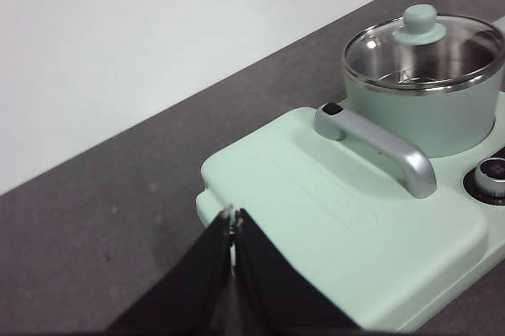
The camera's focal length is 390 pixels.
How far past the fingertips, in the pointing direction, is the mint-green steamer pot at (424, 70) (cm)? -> 34.8 cm
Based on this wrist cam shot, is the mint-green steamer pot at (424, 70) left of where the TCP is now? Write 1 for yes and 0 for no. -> 0
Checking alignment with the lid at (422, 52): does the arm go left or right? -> right
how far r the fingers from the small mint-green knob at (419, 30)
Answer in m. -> 0.359 m
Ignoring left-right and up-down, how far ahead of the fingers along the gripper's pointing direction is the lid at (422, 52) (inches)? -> 13.9 in
